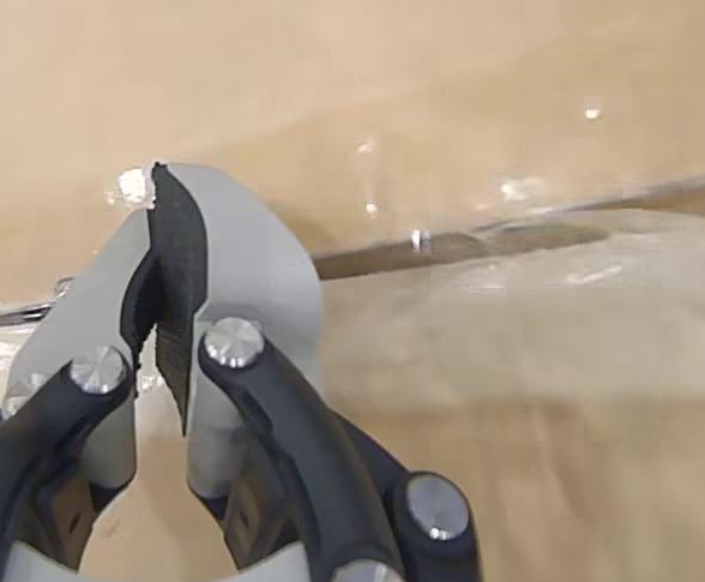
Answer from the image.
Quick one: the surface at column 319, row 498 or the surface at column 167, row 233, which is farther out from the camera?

The farther one is the surface at column 167, row 233.

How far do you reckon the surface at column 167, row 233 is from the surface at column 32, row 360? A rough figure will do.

I'd say 4 centimetres.

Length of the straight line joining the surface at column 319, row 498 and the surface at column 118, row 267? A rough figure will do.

About 6 centimetres.

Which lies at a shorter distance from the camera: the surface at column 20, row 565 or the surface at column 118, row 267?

The surface at column 20, row 565 is closer.

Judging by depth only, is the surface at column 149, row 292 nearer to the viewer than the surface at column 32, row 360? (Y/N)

N

